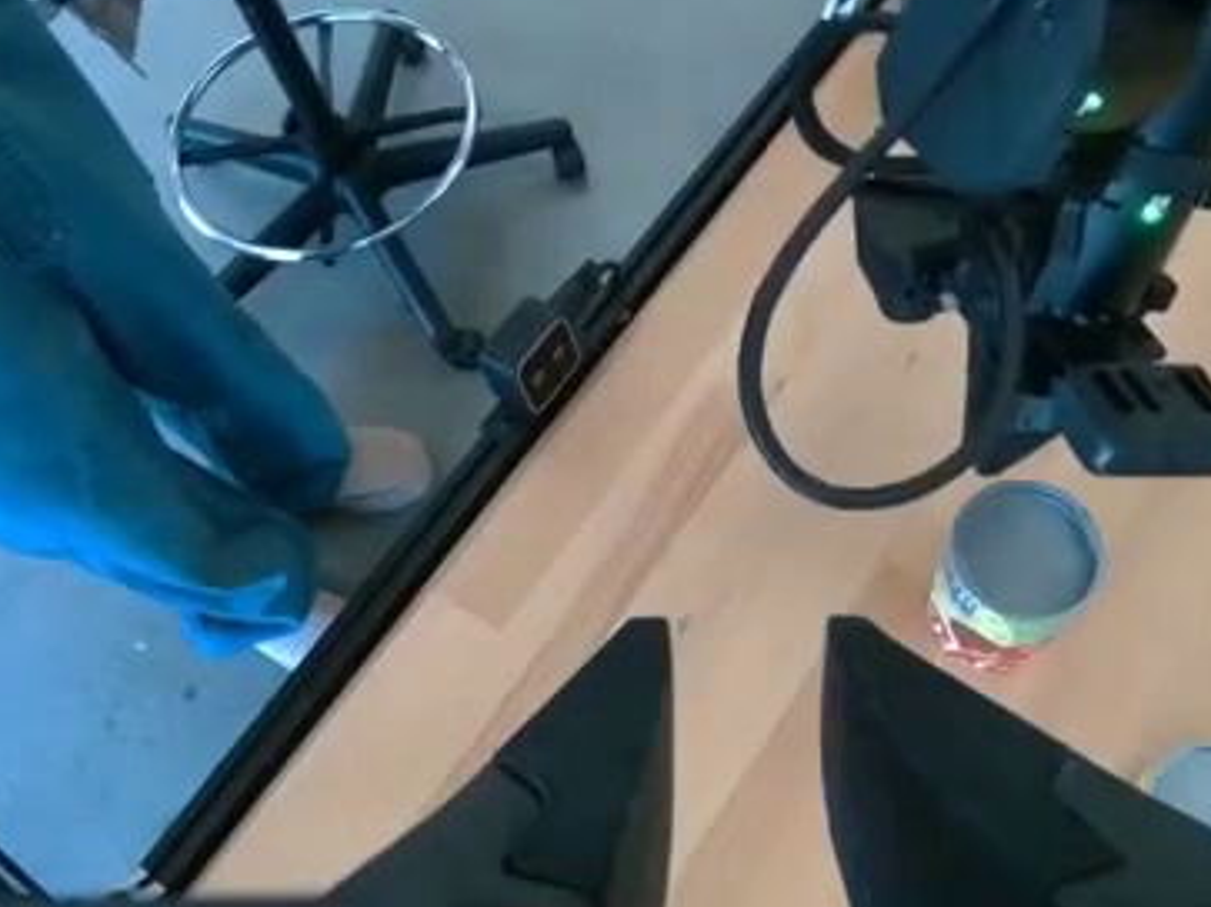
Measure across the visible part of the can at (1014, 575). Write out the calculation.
Physical span: about 5.5 cm
Opposite edges: (951, 544), (1080, 608)
Apparent span = sqrt((1080 - 951)^2 + (608 - 544)^2) = 144 px
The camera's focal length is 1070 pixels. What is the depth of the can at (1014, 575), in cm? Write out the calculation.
Depth = focal length * physical span / apparent span = 1070 * 5.5 / 144 = 40.9 cm
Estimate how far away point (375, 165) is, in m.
1.581
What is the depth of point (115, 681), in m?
1.392
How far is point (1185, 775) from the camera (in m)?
0.465
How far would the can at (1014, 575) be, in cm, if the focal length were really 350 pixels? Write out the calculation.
Depth = focal length * physical span / apparent span = 350 * 5.5 / 144 = 13.4 cm
